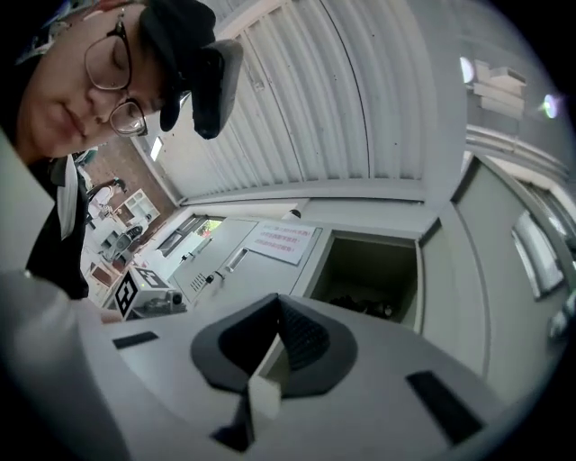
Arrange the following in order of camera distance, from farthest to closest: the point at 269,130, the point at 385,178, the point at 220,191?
the point at 220,191 → the point at 269,130 → the point at 385,178

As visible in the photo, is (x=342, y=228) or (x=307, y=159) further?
(x=307, y=159)

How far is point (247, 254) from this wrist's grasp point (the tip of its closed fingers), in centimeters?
36.3

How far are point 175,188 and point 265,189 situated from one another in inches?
137.42

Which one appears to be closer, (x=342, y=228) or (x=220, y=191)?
(x=342, y=228)

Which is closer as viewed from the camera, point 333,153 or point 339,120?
point 339,120

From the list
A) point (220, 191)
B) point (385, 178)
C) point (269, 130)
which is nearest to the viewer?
point (385, 178)

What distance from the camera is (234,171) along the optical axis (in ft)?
6.33

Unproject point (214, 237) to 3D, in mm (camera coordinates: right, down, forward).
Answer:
(-350, 38, 639)

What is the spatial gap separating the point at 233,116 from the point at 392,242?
74.62 inches

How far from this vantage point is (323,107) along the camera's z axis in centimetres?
90.5

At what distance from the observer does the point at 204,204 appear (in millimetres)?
2739

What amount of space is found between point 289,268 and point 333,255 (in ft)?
0.66

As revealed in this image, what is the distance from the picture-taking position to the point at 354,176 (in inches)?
48.25

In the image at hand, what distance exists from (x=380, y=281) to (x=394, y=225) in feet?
2.06

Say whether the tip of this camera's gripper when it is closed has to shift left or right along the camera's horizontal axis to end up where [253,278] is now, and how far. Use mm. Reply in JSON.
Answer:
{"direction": "left", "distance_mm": 81}

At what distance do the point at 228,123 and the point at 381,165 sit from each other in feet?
5.82

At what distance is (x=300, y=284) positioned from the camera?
31.5cm

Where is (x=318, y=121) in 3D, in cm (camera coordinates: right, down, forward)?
(30.5, -98.0, 101.5)

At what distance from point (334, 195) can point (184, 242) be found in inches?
111.26

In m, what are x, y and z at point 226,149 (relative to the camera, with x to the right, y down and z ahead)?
(-0.819, -1.143, 1.673)

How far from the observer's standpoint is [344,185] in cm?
121.3

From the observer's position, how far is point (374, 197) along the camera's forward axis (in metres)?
1.08

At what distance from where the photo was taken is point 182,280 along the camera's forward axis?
0.48m

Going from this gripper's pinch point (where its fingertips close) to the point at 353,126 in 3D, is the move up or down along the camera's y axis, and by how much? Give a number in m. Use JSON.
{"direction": "up", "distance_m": 0.927}

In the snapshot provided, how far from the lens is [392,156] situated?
911 millimetres

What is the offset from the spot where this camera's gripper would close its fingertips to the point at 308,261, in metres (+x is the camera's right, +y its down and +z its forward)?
(0.071, 0.032, 0.249)
